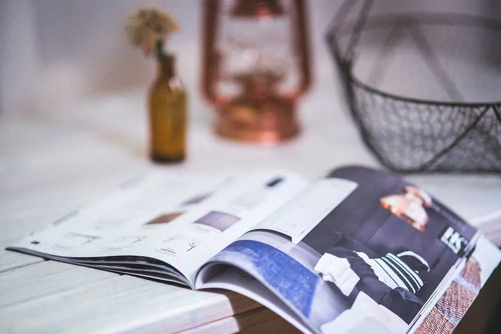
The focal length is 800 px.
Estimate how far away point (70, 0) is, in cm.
112.2
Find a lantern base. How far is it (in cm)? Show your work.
Position in the image: (258, 121)
Opposite edges: (216, 122), (296, 120)
Apparent span = sqrt((296 - 216)^2 + (122 - 120)^2) = 80 px
True span: about 11.0 cm
Depth = focal length * true span / apparent span = 800 * 11.0 / 80 = 110.0 cm
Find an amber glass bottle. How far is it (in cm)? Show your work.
Position in the image: (167, 113)
Opposite edges: (167, 53), (168, 161)
Apparent span = sqrt((168 - 167)^2 + (161 - 53)^2) = 108 px
True span: about 13.5 cm
Depth = focal length * true span / apparent span = 800 * 13.5 / 108 = 100.0 cm
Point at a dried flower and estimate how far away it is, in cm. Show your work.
Position in the image: (150, 28)
Opposite edges: (125, 33), (177, 23)
Apparent span = sqrt((177 - 125)^2 + (33 - 23)^2) = 53 px
True span: about 6.3 cm
Depth = focal length * true span / apparent span = 800 * 6.3 / 53 = 95.1 cm
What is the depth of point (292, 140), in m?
1.10
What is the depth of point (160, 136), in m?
1.00
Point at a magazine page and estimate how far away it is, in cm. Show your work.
Position in the image: (164, 222)
Opposite edges: (10, 248), (306, 184)
Apparent span = sqrt((306 - 10)^2 + (248 - 184)^2) = 303 px
True span: about 31.6 cm
Depth = focal length * true span / apparent span = 800 * 31.6 / 303 = 83.4 cm
